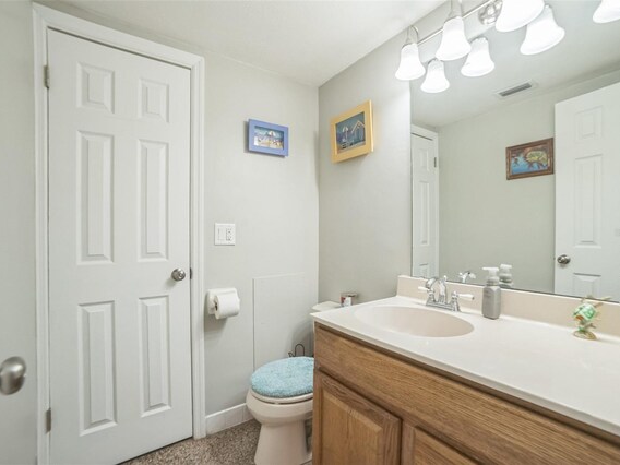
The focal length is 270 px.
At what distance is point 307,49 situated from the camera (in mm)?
1600

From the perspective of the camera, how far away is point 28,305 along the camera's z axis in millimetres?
1124

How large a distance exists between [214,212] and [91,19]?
1083 millimetres

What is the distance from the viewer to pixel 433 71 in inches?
52.5

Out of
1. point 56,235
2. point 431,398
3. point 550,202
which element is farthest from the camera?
point 56,235

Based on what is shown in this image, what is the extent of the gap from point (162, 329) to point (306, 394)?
0.83 metres

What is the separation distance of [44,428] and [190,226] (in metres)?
1.09

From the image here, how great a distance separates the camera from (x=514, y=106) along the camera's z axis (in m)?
1.10

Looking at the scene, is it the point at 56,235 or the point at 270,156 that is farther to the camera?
the point at 270,156

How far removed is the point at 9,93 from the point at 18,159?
0.25 meters

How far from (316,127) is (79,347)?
190 cm

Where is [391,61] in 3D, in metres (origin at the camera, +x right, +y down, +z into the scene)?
(0.44, -0.94, 1.51)

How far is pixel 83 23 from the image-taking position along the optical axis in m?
1.27

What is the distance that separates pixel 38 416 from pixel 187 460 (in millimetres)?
697

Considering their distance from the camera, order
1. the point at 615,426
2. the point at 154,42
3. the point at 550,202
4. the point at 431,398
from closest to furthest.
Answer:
the point at 615,426 < the point at 431,398 < the point at 550,202 < the point at 154,42

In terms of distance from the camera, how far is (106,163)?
1.33 metres

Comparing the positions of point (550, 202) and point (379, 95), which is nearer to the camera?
point (550, 202)

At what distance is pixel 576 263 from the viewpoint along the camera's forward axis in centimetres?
95

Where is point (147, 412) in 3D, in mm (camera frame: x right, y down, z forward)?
(-856, 944, 1418)

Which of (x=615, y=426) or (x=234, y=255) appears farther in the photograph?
(x=234, y=255)

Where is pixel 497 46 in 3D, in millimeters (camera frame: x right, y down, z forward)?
(768, -766, 1141)

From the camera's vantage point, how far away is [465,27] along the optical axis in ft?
3.99

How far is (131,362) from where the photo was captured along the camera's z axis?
1.38 m
